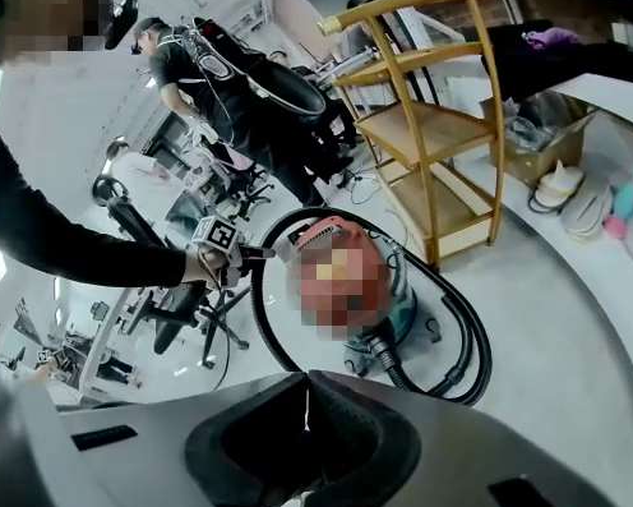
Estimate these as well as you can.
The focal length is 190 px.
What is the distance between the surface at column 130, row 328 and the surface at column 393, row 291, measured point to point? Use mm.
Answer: Straight line: 1078 millimeters.
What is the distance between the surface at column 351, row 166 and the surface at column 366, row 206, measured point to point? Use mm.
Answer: Straight line: 686 millimeters.
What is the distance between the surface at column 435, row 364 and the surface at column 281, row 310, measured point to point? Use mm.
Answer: Straight line: 830 millimeters.
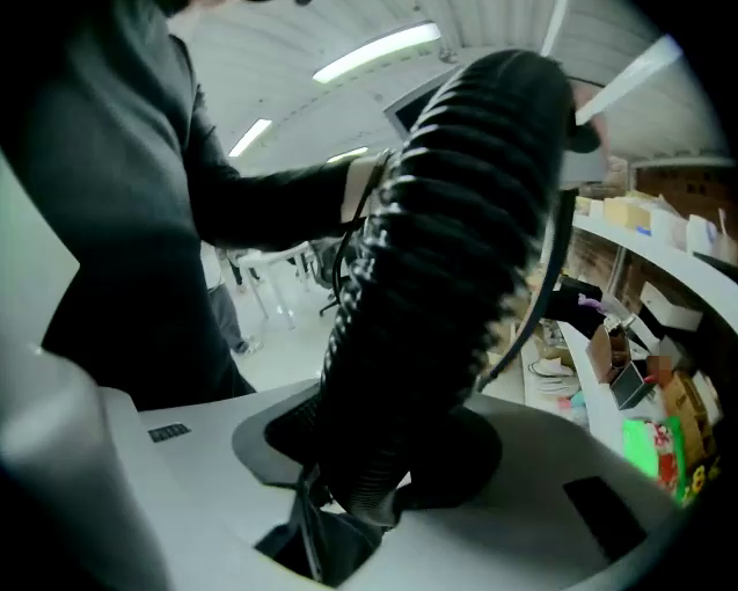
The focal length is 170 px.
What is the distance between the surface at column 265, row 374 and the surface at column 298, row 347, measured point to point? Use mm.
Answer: Straight line: 373 millimeters.
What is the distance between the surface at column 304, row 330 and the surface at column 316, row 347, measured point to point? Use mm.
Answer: Straight line: 314 millimeters.
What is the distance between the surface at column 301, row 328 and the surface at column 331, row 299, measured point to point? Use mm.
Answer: Straight line: 560 millimeters.
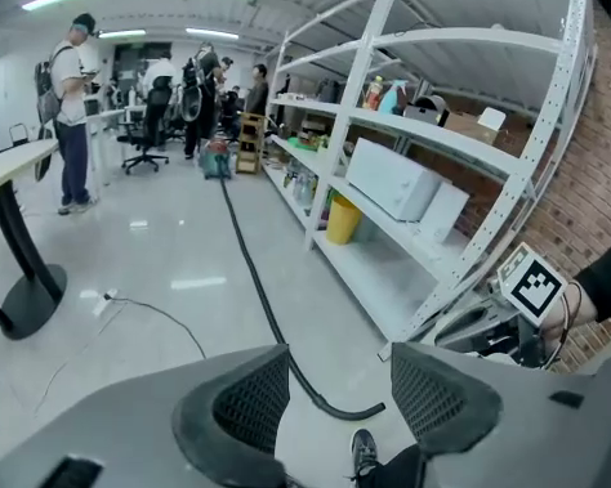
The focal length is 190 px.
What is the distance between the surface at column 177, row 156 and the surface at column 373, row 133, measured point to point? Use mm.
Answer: Straight line: 3086 millimeters.
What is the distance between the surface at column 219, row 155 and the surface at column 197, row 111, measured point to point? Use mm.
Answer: Straight line: 830 millimeters.
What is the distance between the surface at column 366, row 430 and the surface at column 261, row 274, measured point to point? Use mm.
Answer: Straight line: 1021 millimeters.
